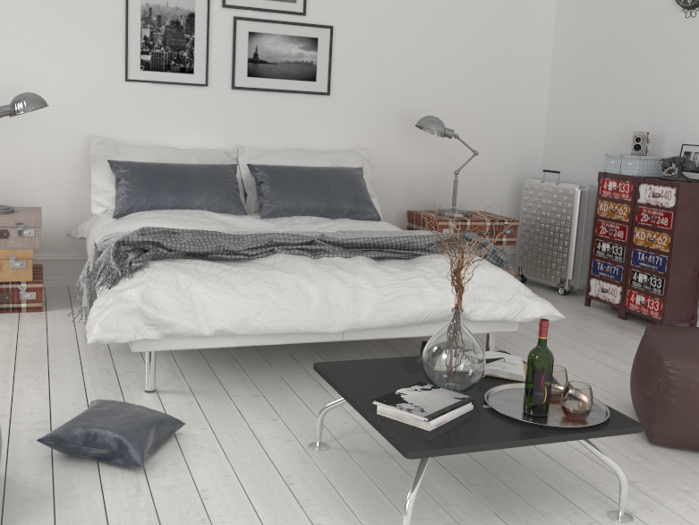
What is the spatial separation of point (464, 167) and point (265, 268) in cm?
306

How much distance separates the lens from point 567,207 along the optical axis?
18.9ft

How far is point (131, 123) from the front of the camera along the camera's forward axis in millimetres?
5268

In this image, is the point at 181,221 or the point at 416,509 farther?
the point at 181,221

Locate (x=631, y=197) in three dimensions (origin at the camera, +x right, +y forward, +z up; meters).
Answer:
(1.82, 5.11, 0.42)

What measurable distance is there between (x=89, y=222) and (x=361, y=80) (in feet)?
7.17

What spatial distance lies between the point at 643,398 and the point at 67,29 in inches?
159

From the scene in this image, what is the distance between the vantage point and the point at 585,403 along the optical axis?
96.1 inches

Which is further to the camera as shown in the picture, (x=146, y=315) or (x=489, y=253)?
(x=489, y=253)

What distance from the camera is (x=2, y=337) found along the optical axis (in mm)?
4076

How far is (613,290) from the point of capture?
529 cm

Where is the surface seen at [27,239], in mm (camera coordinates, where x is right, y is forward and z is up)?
(-1830, 4499, 130)

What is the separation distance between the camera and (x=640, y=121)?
542 centimetres

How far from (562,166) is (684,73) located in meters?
1.35

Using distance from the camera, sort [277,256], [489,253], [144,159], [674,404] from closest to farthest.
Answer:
[674,404]
[277,256]
[489,253]
[144,159]

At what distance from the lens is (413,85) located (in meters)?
5.95

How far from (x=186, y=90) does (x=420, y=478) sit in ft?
12.4

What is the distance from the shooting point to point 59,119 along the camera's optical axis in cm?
511

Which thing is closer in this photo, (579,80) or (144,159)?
(144,159)

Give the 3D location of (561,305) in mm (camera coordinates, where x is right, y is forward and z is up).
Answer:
(1478, 5541, -296)

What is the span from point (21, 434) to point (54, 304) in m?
2.02

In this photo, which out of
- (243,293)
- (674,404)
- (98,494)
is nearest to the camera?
(98,494)

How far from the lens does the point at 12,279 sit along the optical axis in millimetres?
4510
